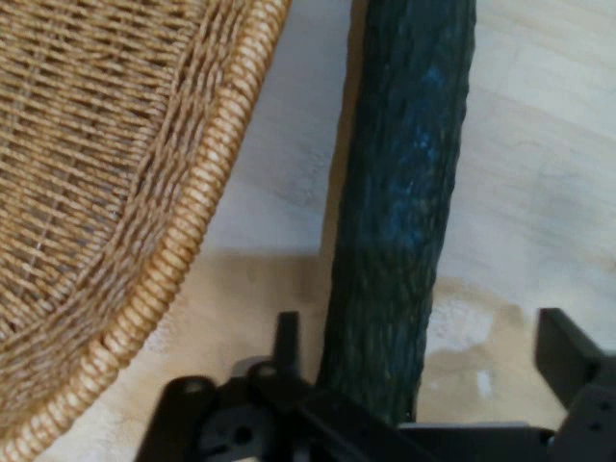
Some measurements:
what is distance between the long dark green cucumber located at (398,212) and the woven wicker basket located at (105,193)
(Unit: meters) 0.105
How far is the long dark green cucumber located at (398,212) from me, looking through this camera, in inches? 7.3
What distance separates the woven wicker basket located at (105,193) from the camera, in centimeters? 21.1
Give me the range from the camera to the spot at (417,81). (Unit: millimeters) 189
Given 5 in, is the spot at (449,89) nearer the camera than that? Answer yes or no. no
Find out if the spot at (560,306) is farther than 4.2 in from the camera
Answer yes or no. yes
